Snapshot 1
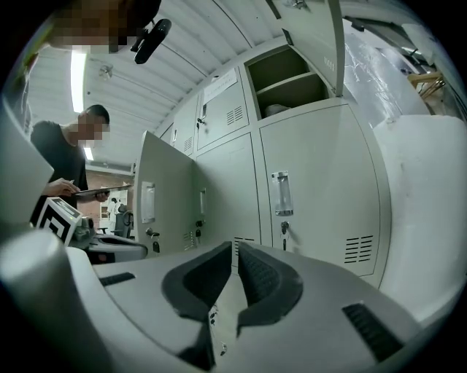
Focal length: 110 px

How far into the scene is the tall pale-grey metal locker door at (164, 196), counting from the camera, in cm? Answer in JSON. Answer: {"value_cm": 30.6}
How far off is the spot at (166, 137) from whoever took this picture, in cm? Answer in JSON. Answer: {"value_cm": 208.6}
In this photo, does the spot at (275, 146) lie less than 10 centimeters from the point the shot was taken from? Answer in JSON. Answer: {"value": false}
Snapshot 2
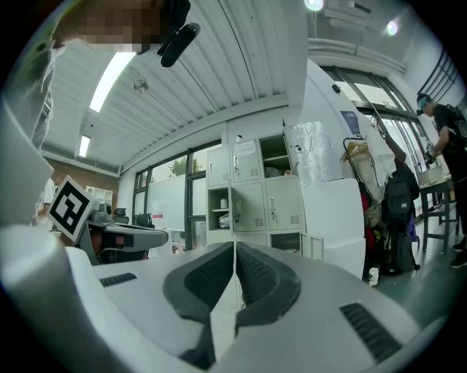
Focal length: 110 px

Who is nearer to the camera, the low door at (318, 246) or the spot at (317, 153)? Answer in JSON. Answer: {"value": "low door at (318, 246)"}
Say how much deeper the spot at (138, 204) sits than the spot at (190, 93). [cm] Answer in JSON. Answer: {"value_cm": 154.6}
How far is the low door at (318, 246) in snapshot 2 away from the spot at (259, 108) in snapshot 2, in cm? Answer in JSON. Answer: {"value_cm": 200.2}
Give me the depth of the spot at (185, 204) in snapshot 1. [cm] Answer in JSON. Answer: {"value_cm": 40.0}
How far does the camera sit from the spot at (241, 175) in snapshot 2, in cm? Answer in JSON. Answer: {"value_cm": 104.2}
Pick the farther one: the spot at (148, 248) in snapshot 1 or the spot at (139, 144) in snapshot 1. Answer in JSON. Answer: {"value": "spot at (139, 144) in snapshot 1"}
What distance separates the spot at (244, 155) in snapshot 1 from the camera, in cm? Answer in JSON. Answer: {"value_cm": 32.9}
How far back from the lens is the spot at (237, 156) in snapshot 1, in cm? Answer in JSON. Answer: {"value_cm": 34.4}
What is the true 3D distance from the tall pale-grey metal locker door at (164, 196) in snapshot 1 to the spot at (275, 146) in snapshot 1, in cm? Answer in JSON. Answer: {"value_cm": 35.6}
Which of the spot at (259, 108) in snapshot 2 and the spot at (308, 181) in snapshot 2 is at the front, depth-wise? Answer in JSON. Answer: {"value": "spot at (308, 181) in snapshot 2"}
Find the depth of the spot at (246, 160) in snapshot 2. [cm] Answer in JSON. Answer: {"value_cm": 105.4}
